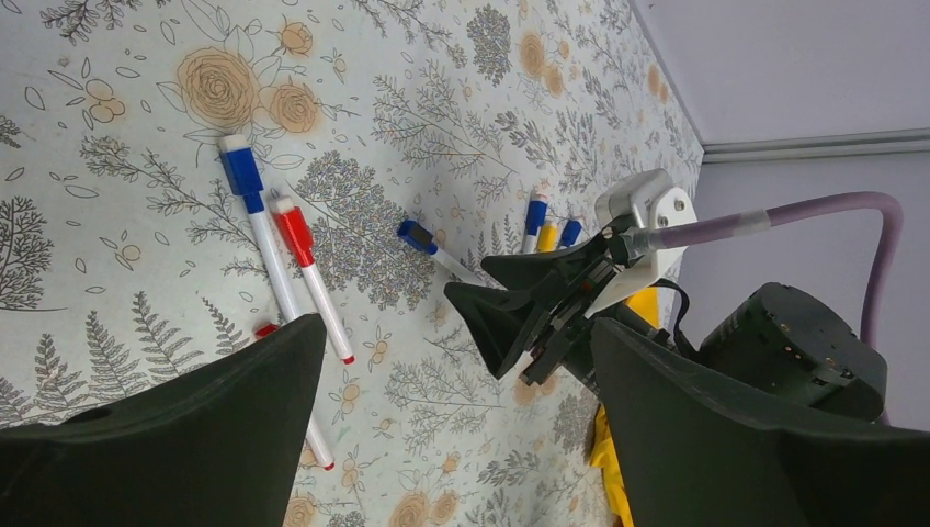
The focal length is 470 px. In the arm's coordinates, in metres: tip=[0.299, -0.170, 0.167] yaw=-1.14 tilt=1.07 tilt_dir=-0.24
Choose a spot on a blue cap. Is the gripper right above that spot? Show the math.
Blue cap: pixel (415, 235)
Going straight down, the gripper lands at: (241, 280)
Offset right in the image ≈ 0.117 m
Offset up in the image ≈ 0.021 m
Image right, in the arm's axes = (cos(yaw), sin(yaw)) = (cos(-1.14), sin(-1.14)) = (0.418, -0.909)
Image up, in the arm's axes = (-sin(yaw), cos(yaw)) = (0.909, 0.418)
Move = offset right * image right + offset up * image up = 0.117 * (0.418, -0.909) + 0.021 * (0.909, 0.418) = (0.068, -0.098) m
Goal = tip + move = (0.299, -0.170) + (0.068, -0.098) = (0.367, -0.268) m
Length of the move = sqrt(0.068^2 + (-0.098)^2) = 0.119 m
Lined up (within 0.02 m)? 0.119 >= 0.02, so no
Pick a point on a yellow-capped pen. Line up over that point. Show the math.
Yellow-capped pen: pixel (551, 227)
Going straight down, the gripper lands at: (241, 280)
Offset right in the image ≈ 0.293 m
Offset up in the image ≈ 0.023 m
Image right, in the arm's axes = (cos(yaw), sin(yaw)) = (cos(-1.14), sin(-1.14)) = (0.418, -0.909)
Image up, in the arm's axes = (-sin(yaw), cos(yaw)) = (0.909, 0.418)
Move = offset right * image right + offset up * image up = 0.293 * (0.418, -0.909) + 0.023 * (0.909, 0.418) = (0.143, -0.257) m
Goal = tip + move = (0.299, -0.170) + (0.143, -0.257) = (0.442, -0.427) m
Length of the move = sqrt(0.143^2 + (-0.257)^2) = 0.294 m
Lined up already (within 0.02 m)? 0.294 >= 0.02, so no
